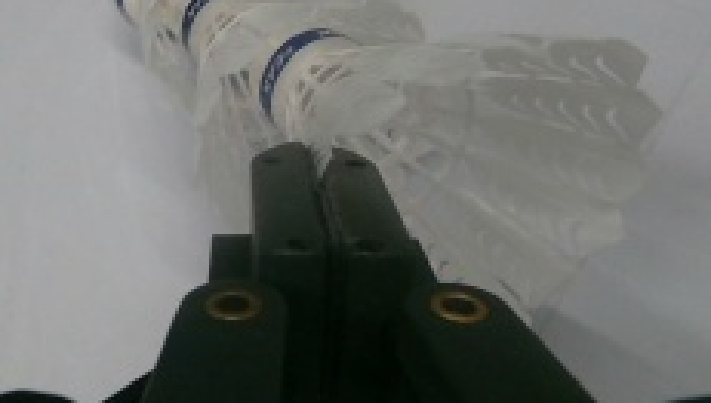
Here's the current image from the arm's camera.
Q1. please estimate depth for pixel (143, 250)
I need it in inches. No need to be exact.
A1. 7 in

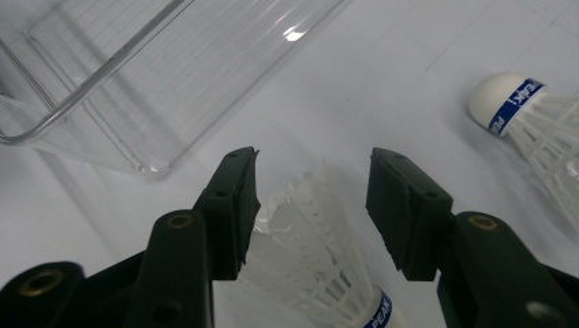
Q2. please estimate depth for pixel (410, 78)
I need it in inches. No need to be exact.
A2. 6 in

